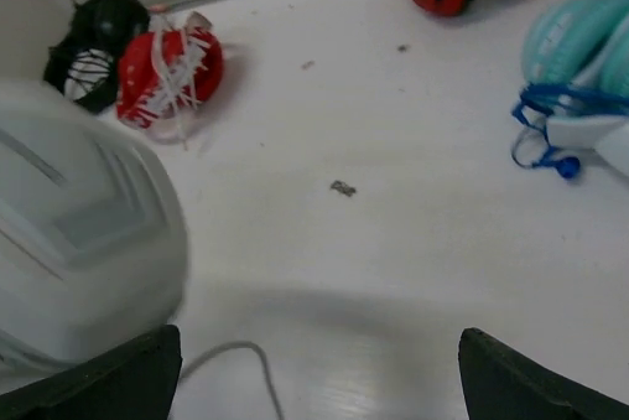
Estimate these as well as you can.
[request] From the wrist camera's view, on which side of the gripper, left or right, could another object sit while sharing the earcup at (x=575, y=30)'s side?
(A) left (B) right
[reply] (B) right
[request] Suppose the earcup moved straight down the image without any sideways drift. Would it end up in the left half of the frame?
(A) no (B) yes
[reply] (A) no
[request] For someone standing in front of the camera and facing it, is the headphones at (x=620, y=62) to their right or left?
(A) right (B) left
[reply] (B) left
